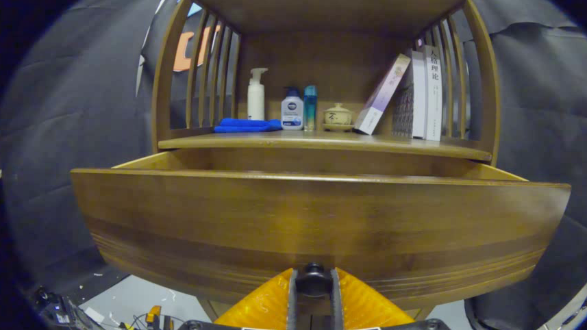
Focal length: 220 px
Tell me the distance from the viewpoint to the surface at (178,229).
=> The depth is 149 millimetres.
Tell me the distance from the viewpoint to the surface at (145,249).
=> The depth is 161 millimetres.
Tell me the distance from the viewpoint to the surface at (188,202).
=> The depth is 143 millimetres.
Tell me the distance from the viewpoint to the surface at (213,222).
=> The depth is 144 millimetres.
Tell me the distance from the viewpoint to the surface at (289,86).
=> The depth is 602 millimetres.
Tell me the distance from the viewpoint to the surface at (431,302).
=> The depth is 140 millimetres.
